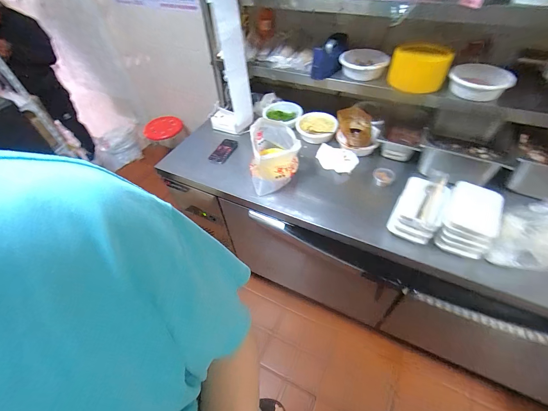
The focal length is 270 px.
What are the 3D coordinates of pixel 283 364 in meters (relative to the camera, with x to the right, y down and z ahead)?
(0.044, 0.767, 1.320)

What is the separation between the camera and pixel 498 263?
741 mm

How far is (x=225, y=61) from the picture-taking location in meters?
1.15

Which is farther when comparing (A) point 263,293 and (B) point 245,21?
(A) point 263,293

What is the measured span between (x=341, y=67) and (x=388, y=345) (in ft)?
4.26

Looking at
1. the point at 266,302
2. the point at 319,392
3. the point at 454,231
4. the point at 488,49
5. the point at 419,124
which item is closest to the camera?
the point at 454,231

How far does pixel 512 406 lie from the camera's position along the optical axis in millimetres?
1182

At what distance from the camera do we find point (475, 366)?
3.583ft

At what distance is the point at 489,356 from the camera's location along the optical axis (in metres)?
1.04

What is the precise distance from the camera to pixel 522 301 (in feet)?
2.36

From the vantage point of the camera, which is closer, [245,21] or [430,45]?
[430,45]

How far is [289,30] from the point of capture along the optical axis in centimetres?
125.1

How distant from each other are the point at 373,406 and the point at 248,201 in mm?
1046

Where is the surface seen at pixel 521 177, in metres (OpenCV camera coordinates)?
(0.788, -0.089, 0.871)

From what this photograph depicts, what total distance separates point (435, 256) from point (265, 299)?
960mm

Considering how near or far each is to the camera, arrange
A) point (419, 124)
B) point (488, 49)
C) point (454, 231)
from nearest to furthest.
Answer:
point (454, 231), point (488, 49), point (419, 124)

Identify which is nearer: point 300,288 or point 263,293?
point 300,288

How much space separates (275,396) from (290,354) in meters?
0.19

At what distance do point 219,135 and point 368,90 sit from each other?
66.1cm

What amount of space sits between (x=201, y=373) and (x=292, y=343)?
1195 mm

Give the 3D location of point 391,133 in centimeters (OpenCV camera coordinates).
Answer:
(49.4, -30.2, 114.7)

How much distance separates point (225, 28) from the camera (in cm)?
105.4

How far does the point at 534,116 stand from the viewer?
83.3 centimetres
